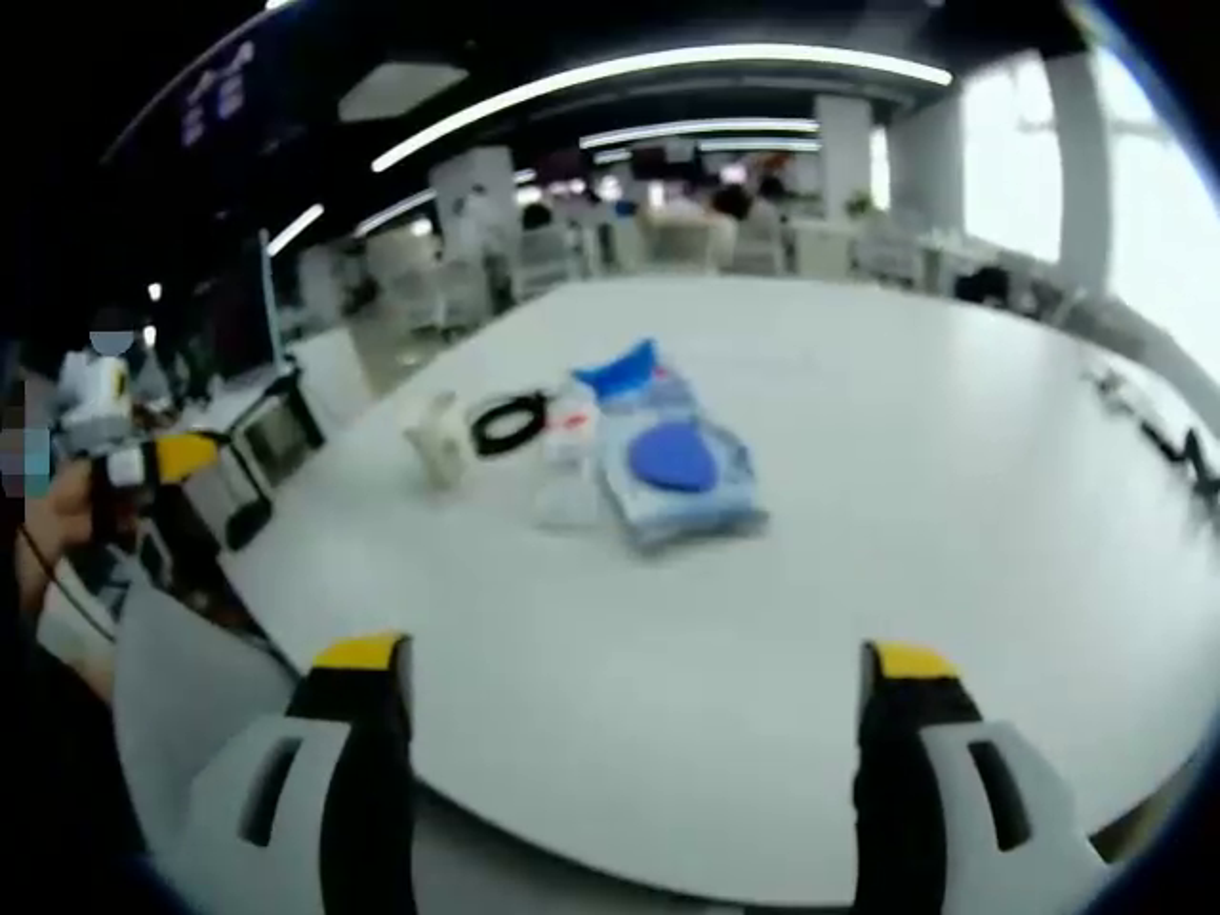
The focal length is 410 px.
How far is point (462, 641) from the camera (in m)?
0.25
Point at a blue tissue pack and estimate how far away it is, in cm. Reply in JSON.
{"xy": [675, 467], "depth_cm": 35.4}
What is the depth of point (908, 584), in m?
0.23
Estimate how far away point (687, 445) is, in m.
0.38
